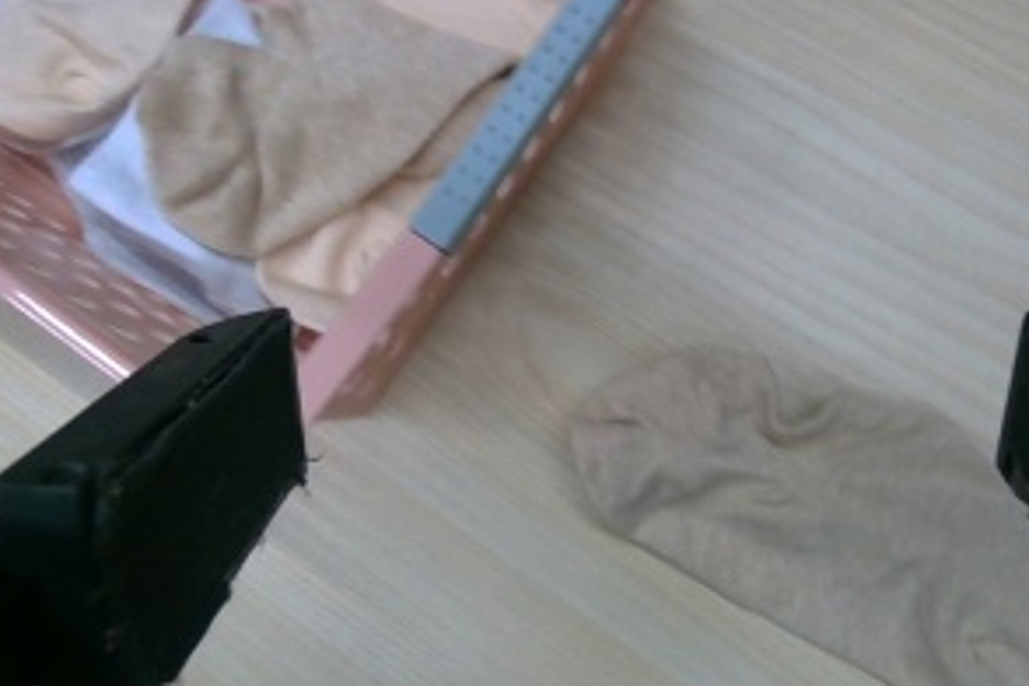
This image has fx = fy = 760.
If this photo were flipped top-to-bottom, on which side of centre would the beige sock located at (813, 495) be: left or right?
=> Right
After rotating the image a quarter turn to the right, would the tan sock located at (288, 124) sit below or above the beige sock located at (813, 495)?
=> Above
